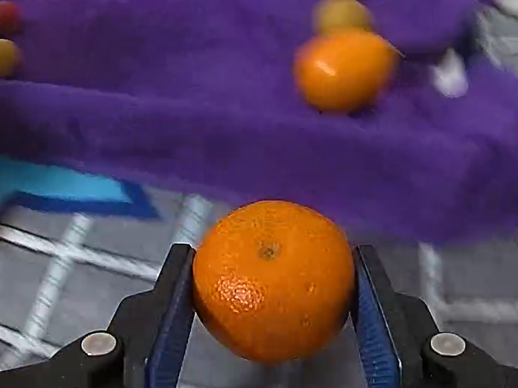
Q: Give me the width of the oval orange seen at 273,266, please. (in centimetres)
A: 3.7
Q: Please give distance of the oval orange seen at 273,266 from the purple towel seen at 153,75. (in centimetres)
A: 14.2
